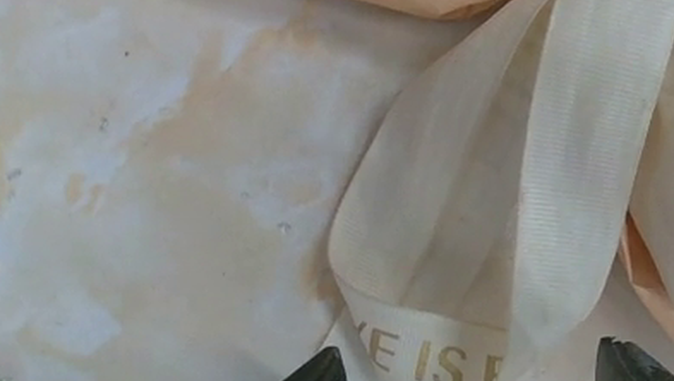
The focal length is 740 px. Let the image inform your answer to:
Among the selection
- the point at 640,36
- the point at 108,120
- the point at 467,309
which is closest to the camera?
the point at 640,36

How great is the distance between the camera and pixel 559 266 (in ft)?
0.48

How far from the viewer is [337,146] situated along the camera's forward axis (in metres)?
0.19

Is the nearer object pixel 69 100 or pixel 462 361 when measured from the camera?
pixel 462 361

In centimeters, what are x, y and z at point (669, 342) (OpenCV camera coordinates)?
(9.2, 4.2, 19.0)

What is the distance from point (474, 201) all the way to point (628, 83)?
0.04m

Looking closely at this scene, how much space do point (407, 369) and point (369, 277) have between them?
2.4cm

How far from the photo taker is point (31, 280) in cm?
18.2

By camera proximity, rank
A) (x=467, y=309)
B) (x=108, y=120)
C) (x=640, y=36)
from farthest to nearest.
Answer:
(x=108, y=120) > (x=467, y=309) > (x=640, y=36)

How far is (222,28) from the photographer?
0.636 ft

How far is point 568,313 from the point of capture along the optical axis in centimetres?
15.0

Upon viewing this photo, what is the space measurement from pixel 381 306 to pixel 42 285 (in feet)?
0.25

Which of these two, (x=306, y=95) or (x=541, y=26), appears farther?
(x=306, y=95)

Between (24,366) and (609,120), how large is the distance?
0.14 metres

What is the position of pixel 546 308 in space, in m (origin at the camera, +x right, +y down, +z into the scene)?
(0.044, 0.025, 0.150)

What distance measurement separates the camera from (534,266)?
14.8cm

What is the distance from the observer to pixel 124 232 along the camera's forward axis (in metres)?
0.18

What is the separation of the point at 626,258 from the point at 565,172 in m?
0.04

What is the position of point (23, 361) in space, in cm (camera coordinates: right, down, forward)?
(-7.0, 3.9, 18.0)

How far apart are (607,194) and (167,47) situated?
11.1 cm

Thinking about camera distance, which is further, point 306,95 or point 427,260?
point 306,95

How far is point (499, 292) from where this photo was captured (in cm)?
16.3

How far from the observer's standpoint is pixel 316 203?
189 millimetres
